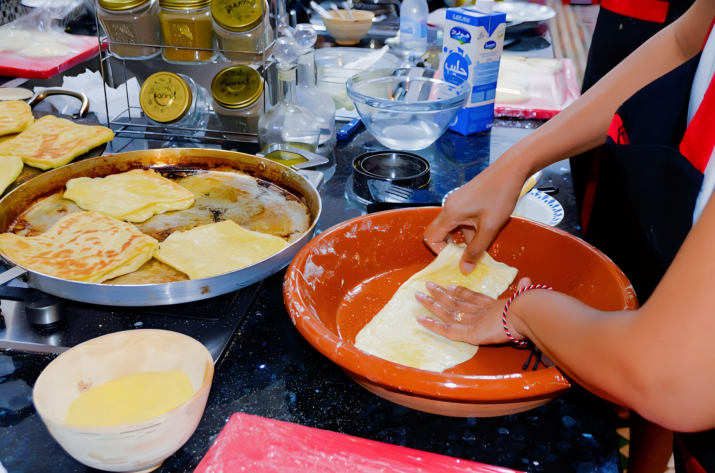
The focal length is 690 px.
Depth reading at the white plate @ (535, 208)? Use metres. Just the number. 0.949
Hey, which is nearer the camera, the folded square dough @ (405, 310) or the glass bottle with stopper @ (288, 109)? folded square dough
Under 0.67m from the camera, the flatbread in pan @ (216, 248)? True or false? False
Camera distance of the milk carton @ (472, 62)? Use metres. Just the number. 1.160
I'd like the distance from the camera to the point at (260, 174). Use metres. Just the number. 1.034
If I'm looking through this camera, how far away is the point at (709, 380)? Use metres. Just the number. 0.523
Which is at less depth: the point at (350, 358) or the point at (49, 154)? point at (350, 358)
